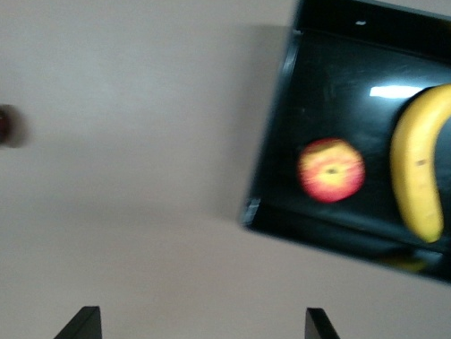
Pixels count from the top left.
Left/right direction to push the banana to the apple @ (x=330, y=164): left.
The banana @ (x=421, y=121) is offset from the tray @ (x=360, y=54), in the camera's directions, by 0.057 metres right, 0.086 metres down and 0.030 metres back.
The vertical direction in the image that takes the gripper away from the apple is down.
